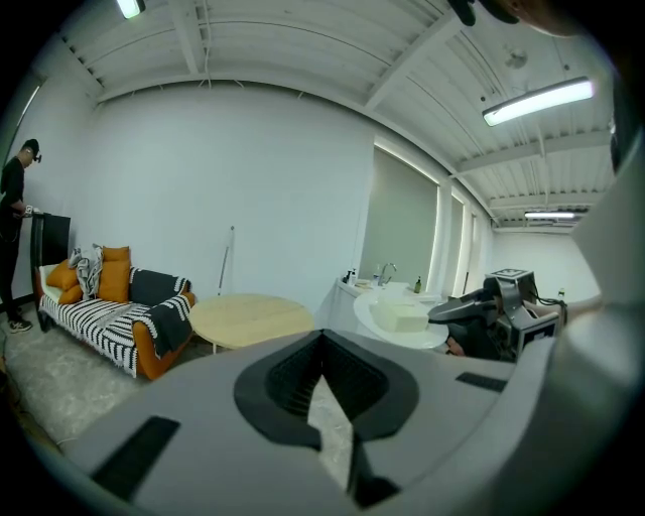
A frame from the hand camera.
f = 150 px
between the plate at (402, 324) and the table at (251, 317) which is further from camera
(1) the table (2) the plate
1
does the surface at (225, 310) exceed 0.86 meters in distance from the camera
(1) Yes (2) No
2
